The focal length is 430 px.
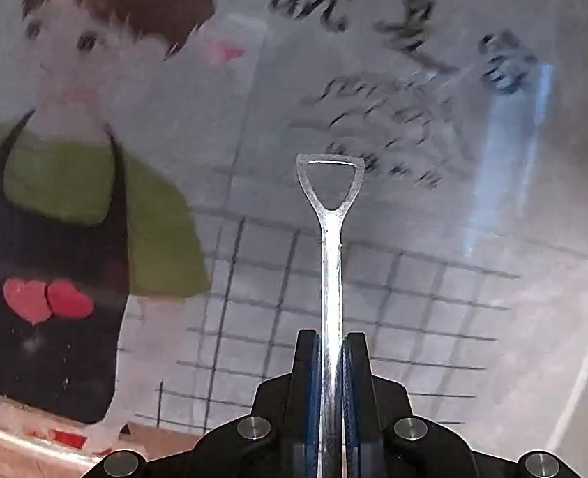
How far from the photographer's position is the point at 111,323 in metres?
0.313

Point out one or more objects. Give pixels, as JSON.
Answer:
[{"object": "shovel-shaped metal spoon", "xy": [330, 260]}]

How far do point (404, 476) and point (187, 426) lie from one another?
31.4 cm

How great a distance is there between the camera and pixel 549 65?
0.314 m

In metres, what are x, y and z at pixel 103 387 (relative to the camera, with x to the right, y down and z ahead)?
(-0.162, 0.125, 0.322)

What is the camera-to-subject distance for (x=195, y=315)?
1.049 ft

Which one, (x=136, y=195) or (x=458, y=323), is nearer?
(x=136, y=195)

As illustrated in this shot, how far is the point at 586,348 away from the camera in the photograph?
1.241 feet

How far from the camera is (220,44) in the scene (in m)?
0.284

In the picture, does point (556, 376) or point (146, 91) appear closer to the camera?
point (146, 91)

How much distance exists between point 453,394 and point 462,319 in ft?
0.254

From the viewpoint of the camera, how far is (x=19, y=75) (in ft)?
0.879

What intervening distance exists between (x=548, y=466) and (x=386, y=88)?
29.0 centimetres

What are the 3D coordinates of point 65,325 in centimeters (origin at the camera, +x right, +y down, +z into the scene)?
(-18.6, 7.0, 30.9)

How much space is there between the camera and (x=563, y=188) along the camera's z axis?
33.8 cm

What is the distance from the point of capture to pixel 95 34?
27.0cm

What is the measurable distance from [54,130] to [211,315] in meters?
0.187

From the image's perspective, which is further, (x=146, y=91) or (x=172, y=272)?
(x=172, y=272)
